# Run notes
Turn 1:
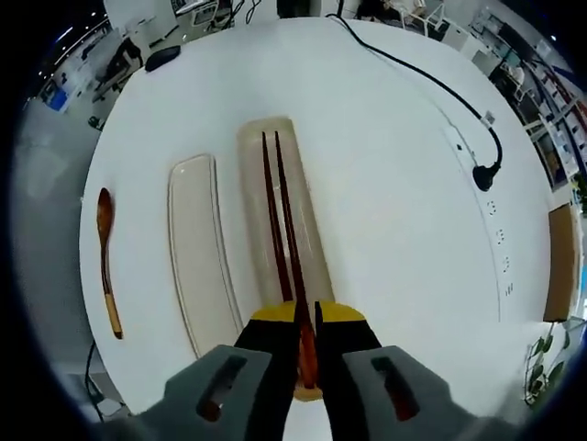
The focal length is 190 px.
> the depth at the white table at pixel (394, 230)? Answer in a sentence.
The distance from the camera to the white table at pixel (394, 230) is 6.3 inches.
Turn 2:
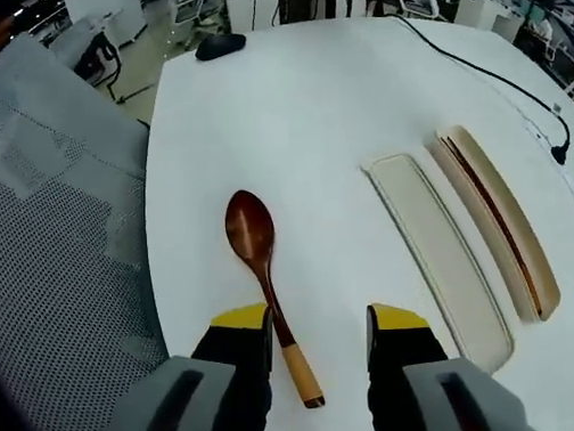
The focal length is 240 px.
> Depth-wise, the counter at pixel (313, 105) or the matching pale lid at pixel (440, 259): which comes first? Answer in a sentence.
Checking the counter at pixel (313, 105) against the matching pale lid at pixel (440, 259), the one with less depth is the matching pale lid.
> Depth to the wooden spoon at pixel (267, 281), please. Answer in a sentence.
From where the picture was taken, the wooden spoon at pixel (267, 281) is about 7.1 inches away.
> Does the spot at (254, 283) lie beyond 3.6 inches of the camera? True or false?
true
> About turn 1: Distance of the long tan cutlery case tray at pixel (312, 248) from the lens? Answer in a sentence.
From the look of it, the long tan cutlery case tray at pixel (312, 248) is 6.0 inches from the camera.
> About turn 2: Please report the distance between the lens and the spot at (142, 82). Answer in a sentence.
From where the picture was taken, the spot at (142, 82) is about 73.2 inches away.
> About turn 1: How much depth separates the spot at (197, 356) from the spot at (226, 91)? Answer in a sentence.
The depth offset of the spot at (226, 91) relative to the spot at (197, 356) is 3.4 inches.
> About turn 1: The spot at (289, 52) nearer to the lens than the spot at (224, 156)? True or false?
false
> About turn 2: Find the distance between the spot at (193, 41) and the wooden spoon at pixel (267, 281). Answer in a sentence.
From the spot at (193, 41) to the wooden spoon at pixel (267, 281) it is 121.9 inches.
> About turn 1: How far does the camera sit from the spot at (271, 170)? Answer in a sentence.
The depth of the spot at (271, 170) is 6.6 inches.
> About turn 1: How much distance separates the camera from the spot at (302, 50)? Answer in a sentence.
From the lens, the spot at (302, 50) is about 9.6 inches away.
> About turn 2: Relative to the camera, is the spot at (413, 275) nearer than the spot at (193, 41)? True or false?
true
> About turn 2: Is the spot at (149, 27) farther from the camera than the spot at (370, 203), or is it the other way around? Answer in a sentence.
Of the spot at (149, 27) and the spot at (370, 203), the one sitting further away is the spot at (149, 27).
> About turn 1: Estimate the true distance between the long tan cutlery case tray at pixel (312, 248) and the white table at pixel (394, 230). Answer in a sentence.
The long tan cutlery case tray at pixel (312, 248) and the white table at pixel (394, 230) sit about 3.0 inches from each other.
